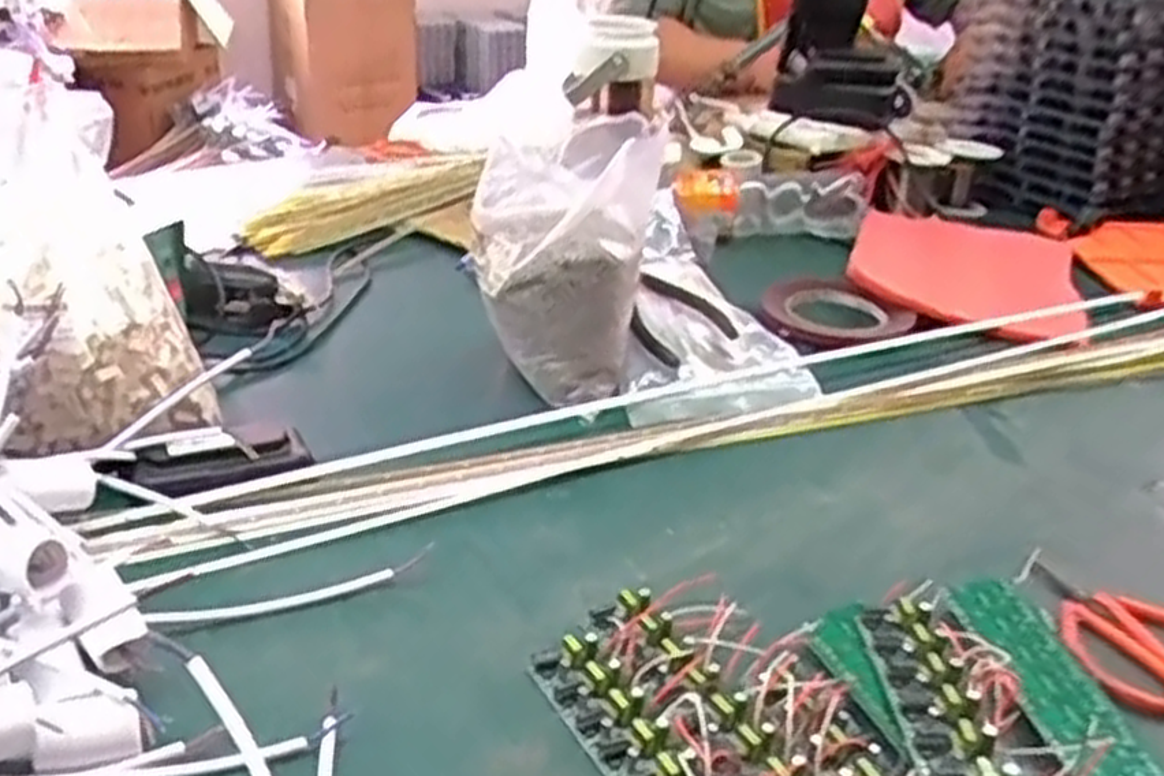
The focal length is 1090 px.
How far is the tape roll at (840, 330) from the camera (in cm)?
89.2
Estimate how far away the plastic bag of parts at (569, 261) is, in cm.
77.5
